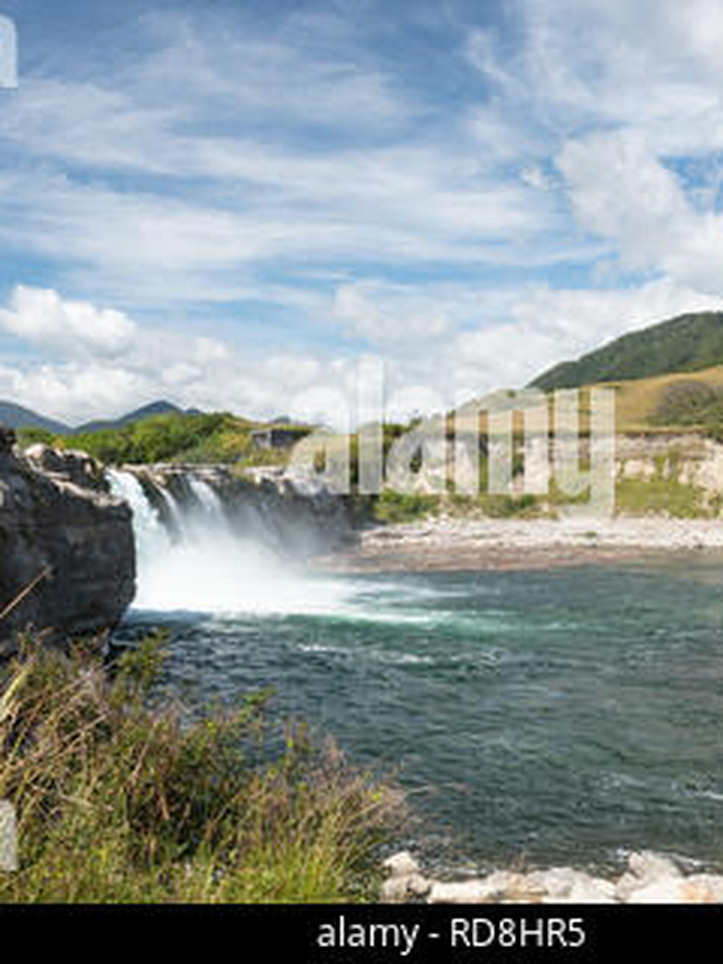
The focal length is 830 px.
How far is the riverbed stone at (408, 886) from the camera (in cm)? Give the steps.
Endpoints: (381, 889), (431, 887)
Physical size ≈ 35.4 cm
Size in pixels = √((431 - 381)² + (889 - 887)²) = 50 px
Distance = focal length · physical size / size in pixels = 830 · 35.4 / 50 = 587.6 cm
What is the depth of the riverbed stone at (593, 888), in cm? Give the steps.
Endpoints: (567, 898), (618, 899)
Physical size ≈ 36.3 cm
Size in pixels = √((618 - 567)² + (899 - 898)²) = 51 px
Distance = focal length · physical size / size in pixels = 830 · 36.3 / 51 = 590.8 cm
